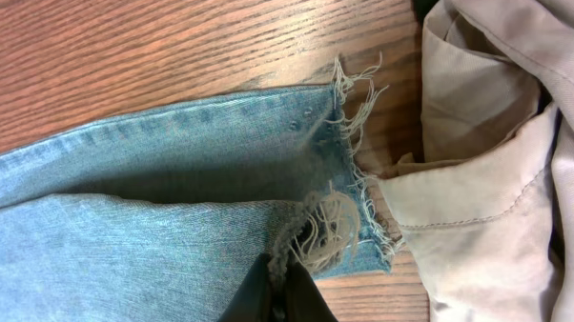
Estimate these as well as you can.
Please estimate how far the surface at x=456, y=311 lies from the surface at x=146, y=52. Report lengths in centimeters.
roughly 22.2 cm
From the camera's viewpoint, is the surface at x=130, y=211 closer in than the surface at x=439, y=241? Answer yes or no.
No.
Need depth of the surface at x=456, y=311 from the camera. Report lengths in centimeters.
I'd say 16.4 cm.
Is the surface at x=515, y=167 or is the surface at x=146, y=52 the farther one from the camera?
the surface at x=146, y=52
